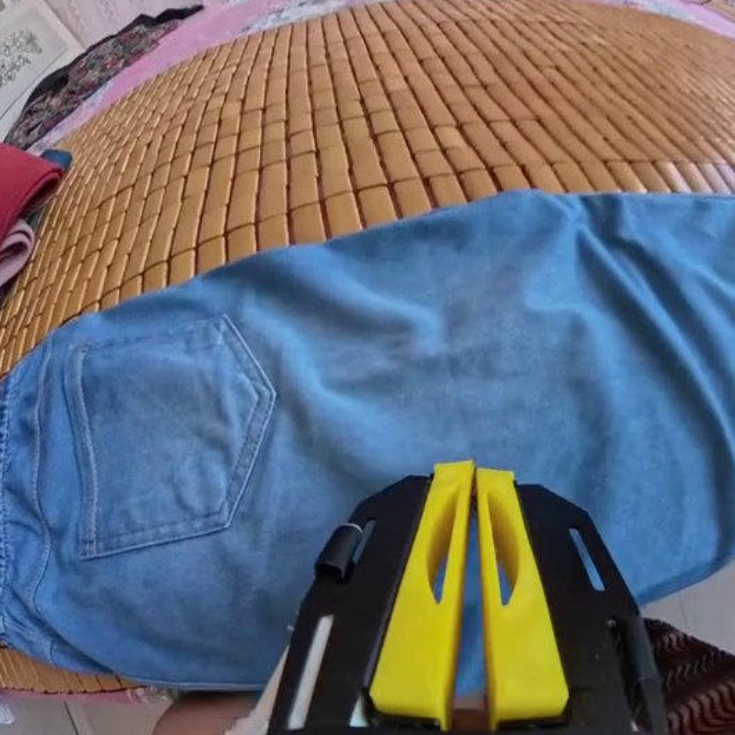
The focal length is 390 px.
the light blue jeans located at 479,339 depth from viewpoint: 246 millimetres
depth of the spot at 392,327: 256 millimetres
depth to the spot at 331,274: 283 millimetres
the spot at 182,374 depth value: 272 millimetres
